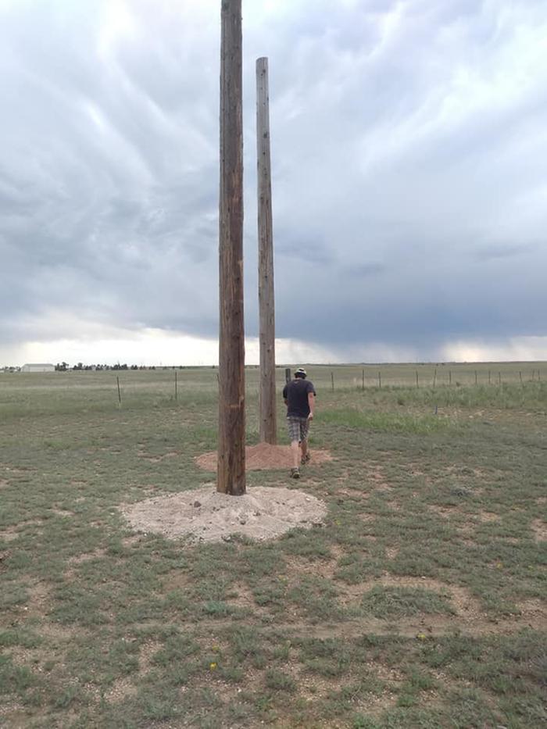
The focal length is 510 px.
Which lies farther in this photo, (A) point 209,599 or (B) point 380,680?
(A) point 209,599

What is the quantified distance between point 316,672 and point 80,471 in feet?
25.5

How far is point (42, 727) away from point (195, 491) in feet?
15.8

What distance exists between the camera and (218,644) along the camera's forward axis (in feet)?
12.0

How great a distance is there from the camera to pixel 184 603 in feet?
14.0

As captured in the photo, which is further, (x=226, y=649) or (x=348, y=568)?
(x=348, y=568)

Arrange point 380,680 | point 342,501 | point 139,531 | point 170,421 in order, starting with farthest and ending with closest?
1. point 170,421
2. point 342,501
3. point 139,531
4. point 380,680

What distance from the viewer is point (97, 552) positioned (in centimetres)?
557

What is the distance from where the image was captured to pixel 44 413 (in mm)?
19609

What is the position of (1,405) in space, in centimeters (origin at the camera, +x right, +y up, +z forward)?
(-1229, -187, 2306)

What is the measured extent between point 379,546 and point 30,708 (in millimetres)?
3766

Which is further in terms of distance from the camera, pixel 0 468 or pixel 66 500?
pixel 0 468

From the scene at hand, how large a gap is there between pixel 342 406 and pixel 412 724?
18523 mm

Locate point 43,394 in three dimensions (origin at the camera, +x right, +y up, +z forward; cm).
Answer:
(-1470, -195, 3253)

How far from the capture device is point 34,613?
420 centimetres

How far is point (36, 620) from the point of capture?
13.4 ft

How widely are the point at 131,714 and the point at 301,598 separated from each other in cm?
180

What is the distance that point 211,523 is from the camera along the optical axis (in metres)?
6.17

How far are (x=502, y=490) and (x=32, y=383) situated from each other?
53885 mm

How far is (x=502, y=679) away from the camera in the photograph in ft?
10.4

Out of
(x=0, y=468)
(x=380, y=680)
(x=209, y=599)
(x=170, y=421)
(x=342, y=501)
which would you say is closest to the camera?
(x=380, y=680)

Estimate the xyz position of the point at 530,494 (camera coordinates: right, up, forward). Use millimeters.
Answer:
(3943, -2004, 7824)

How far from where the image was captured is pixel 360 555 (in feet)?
17.7
